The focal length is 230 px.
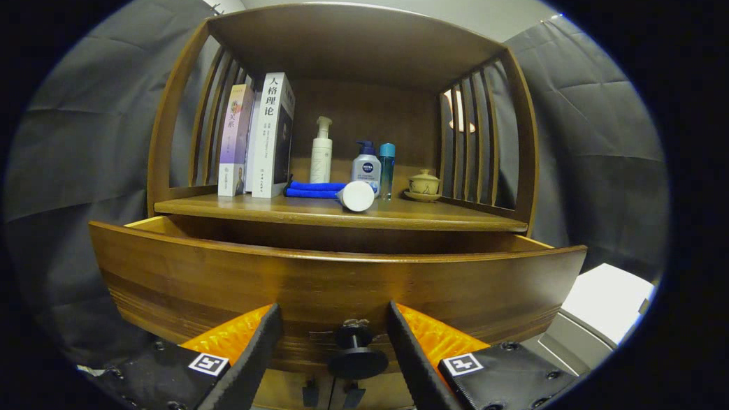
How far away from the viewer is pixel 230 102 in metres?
0.328

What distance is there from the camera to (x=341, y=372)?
0.337 ft

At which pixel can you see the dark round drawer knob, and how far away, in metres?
(356,354), 0.104 metres

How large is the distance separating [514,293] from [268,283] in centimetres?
20.8

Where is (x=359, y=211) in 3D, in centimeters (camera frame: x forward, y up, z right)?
(28.2, -1.0, -0.6)

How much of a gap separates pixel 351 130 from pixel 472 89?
0.344 metres

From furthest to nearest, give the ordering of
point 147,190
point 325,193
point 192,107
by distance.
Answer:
point 192,107
point 325,193
point 147,190

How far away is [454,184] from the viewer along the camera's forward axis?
0.536 meters

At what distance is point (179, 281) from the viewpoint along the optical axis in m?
0.120

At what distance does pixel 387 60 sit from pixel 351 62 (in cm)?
8.7

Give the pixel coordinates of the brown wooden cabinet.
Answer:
(341, 47)

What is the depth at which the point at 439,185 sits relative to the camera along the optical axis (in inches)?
23.89

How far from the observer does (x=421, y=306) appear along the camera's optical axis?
5.83 inches

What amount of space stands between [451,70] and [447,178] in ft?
1.092

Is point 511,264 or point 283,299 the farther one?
point 511,264

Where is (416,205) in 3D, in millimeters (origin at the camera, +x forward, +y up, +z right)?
(433, -1, 101)

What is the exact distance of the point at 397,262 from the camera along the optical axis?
14.0cm

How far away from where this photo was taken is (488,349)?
0.226ft

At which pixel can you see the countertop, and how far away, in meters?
[333,213], 0.257 meters

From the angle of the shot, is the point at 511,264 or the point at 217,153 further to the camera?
the point at 217,153
